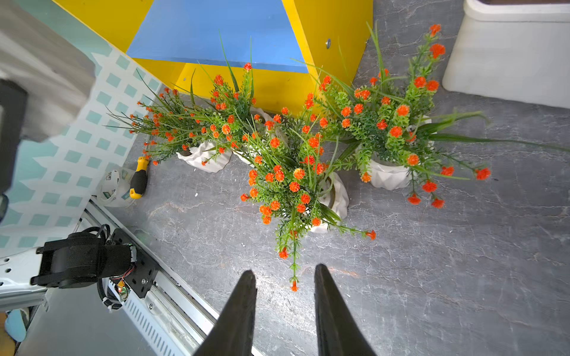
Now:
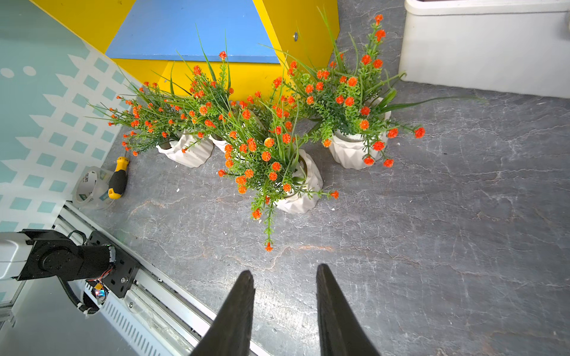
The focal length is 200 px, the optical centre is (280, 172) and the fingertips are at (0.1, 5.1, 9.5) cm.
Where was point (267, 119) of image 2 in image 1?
[295, 139]
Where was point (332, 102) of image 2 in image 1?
[370, 124]
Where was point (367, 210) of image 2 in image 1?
[399, 236]
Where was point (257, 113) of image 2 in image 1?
[284, 131]
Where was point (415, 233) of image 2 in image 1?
[455, 268]
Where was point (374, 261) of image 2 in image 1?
[405, 294]
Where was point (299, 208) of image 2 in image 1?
[323, 230]
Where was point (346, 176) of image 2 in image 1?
[375, 195]
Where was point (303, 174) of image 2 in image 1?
[330, 198]
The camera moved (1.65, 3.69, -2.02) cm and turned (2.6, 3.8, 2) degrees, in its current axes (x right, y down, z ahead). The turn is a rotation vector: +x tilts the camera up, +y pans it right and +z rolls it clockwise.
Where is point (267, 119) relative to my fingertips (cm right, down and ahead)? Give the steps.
Match in image 1: (295, 139)
Lens distortion: small
Corrected for the turn = (295, 139) rotated by (-2.6, -3.8, -2) degrees = (281, 148)
Parallax in y = 148 - 119 = 29 px
Pixels from centre = 148 - 172 = -24 px
Depth = (focal length × move down - pixels from centre × move ahead) / parallax = (200 × 3.69 - (-24) × (-2.02)) / 29 = (738 - 48.48) / 29 = 689.52 / 29 = 23.8 cm
Right of the camera ≈ -1.5 cm
Down from the camera ≈ -5.9 cm
From the fingertips = (right, down, depth) - fingertips = (-1.5, -5.9, 23.8) - (0.1, 5.1, 9.5) = (-1.6, -11.0, 14.3) cm
Between the fingers? no
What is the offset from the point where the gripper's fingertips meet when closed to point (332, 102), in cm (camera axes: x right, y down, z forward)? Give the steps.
Match in image 1: (370, 124)
Lens distortion: small
Corrected for the turn = (370, 124) rotated by (-2.6, -3.8, -2) degrees = (352, 132)
Parallax in y = 132 - 102 = 30 px
Pixels from centre = 132 - 172 = -40 px
Depth = (focal length × move down - pixels from centre × move ahead) / parallax = (200 × 3.69 - (-40) × (-2.02)) / 30 = (738 - 80.8) / 30 = 657.2 / 30 = 21.9 cm
Right of the camera ≈ 5.7 cm
Down from the camera ≈ -7.2 cm
From the fingertips = (right, down, depth) - fingertips = (5.7, -7.2, 21.9) - (0.1, 5.1, 9.5) = (5.6, -12.3, 12.4) cm
Between the fingers? no
